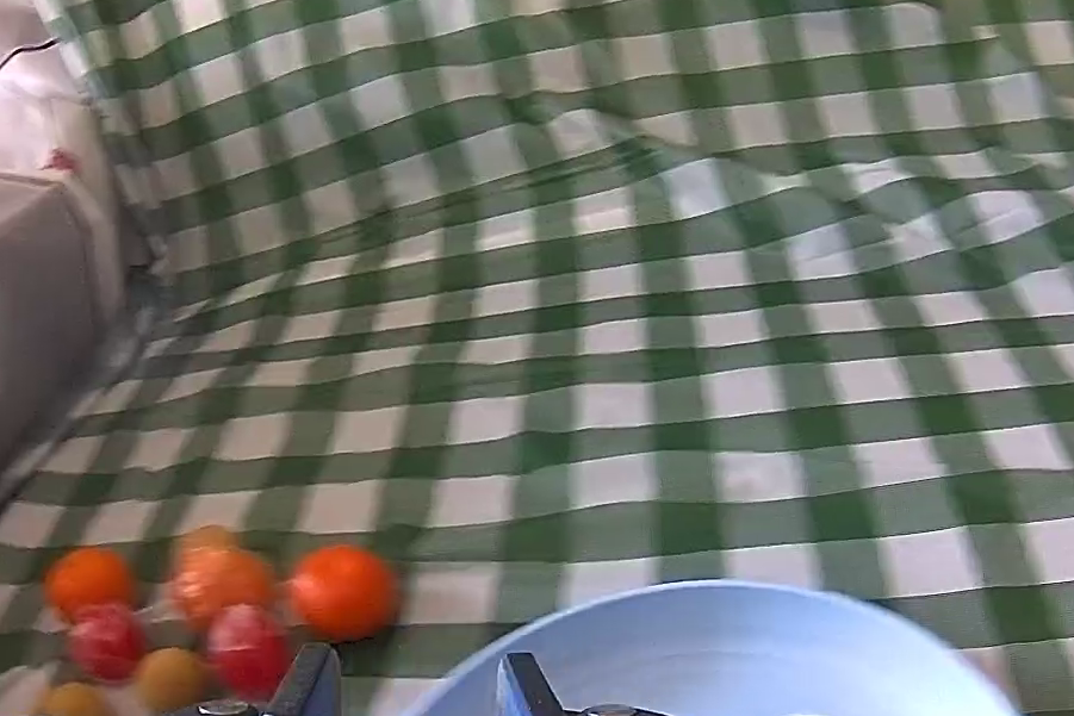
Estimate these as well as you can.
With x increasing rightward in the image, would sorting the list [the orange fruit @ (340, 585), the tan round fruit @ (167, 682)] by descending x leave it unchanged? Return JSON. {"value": "yes"}
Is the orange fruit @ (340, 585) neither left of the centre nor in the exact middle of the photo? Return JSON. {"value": "no"}
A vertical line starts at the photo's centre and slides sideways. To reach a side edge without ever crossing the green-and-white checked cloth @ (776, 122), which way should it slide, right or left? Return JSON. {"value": "left"}
